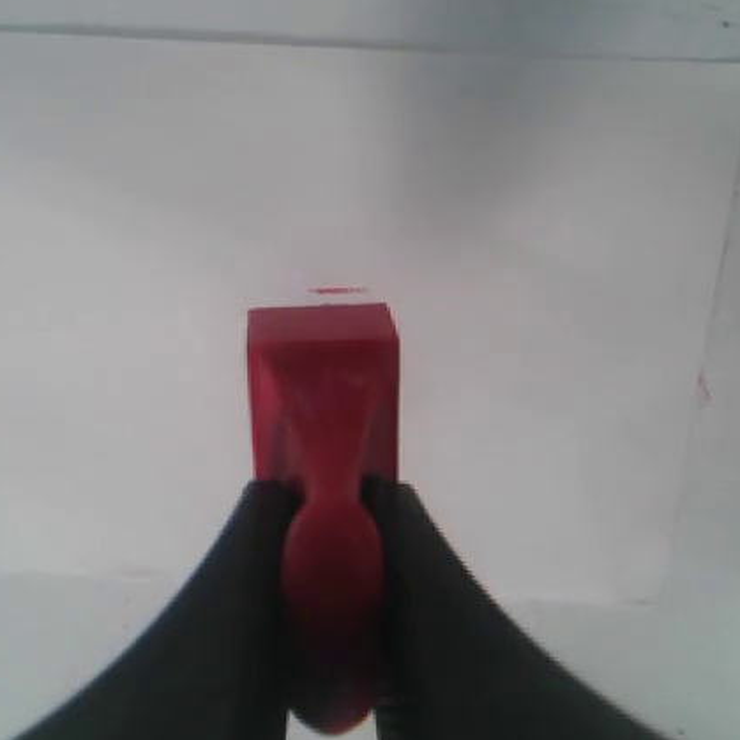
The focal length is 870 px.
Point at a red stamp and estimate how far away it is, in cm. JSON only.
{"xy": [320, 362], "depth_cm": 10.9}
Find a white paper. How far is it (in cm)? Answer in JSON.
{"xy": [75, 283], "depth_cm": 16.6}
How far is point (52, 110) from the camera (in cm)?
15.7
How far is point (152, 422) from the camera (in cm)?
17.3
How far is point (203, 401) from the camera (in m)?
0.171
